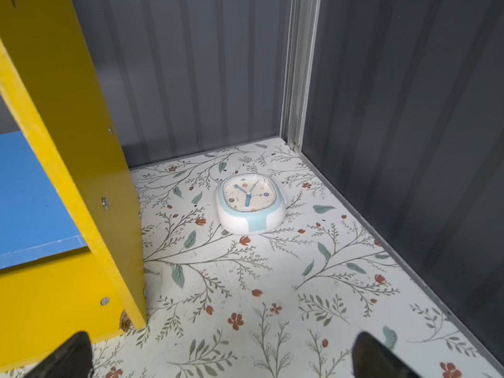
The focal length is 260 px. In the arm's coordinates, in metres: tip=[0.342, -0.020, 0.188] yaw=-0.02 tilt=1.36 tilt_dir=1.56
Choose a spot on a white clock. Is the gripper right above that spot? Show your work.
White clock: pixel (250, 203)
Where the gripper would land: below the picture
Gap right in the picture ≈ 0.035 m
Gap up in the picture ≈ 0.242 m
Picture right, in the arm's axes = (cos(yaw), sin(yaw)) = (cos(-0.02), sin(-0.02)) = (1.000, -0.020)
Picture up, in the arm's axes = (-sin(yaw), cos(yaw)) = (0.020, 1.000)
Move = gap right × picture right + gap up × picture up = 0.035 × (1.000, -0.020) + 0.242 × (0.020, 1.000) = (0.040, 0.241) m
New position = tip + move = (0.342, -0.020) + (0.040, 0.241) = (0.382, 0.221) m
Distance to move = √(0.040² + 0.241²) = 0.244 m
Lined up (within 0.02 m)? 0.244 ≥ 0.02, so no
